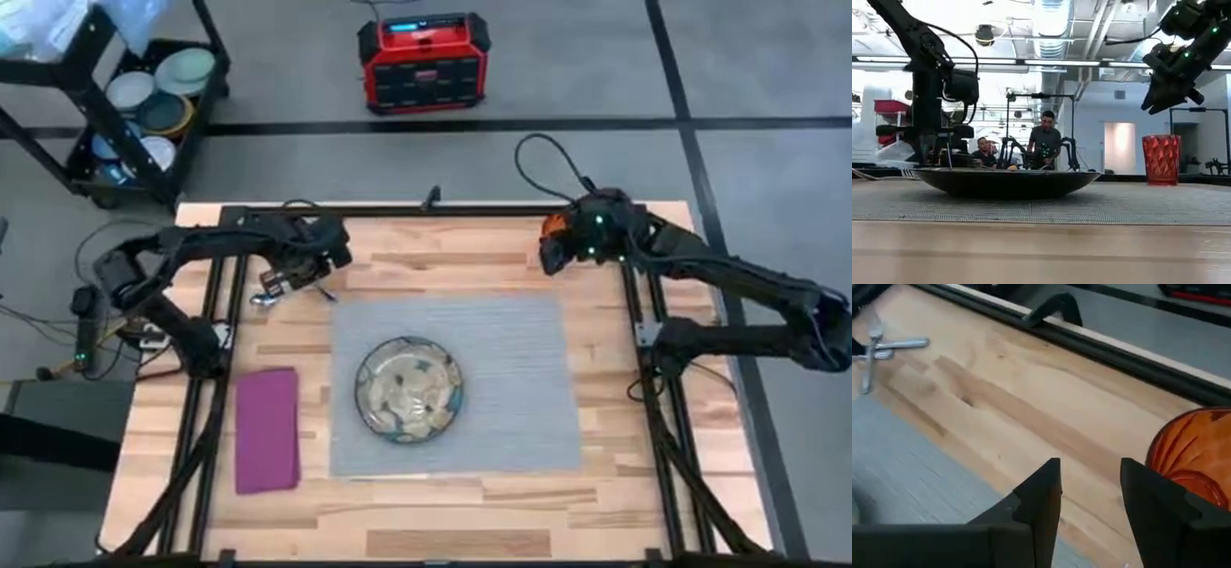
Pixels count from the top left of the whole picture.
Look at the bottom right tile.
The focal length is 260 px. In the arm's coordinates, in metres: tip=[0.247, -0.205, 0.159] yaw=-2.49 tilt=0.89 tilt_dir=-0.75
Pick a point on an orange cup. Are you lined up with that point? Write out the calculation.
Orange cup: at (1229, 461)
Going straight down, the gripper lands at: (1115, 527)
Gap right in the image ≈ 0.099 m
Gap up in the image ≈ 0.040 m
Image right, in the arm's axes = (cos(yaw), sin(yaw)) = (cos(-2.49), sin(-2.49)) = (-0.795, -0.606)
Image up, in the arm's axes = (-sin(yaw), cos(yaw)) = (0.606, -0.795)
Move = gap right * image right + gap up * image up = 0.099 * (-0.795, -0.606) + 0.040 * (0.606, -0.795) = (-0.054, -0.092) m
Target = tip + move = (0.247, -0.205) + (-0.054, -0.092) = (0.193, -0.297) m
Length of the move = sqrt((-0.054)^2 + (-0.092)^2) = 0.107 m
Lined up (within 0.02 m)? 0.107 >= 0.02, so no
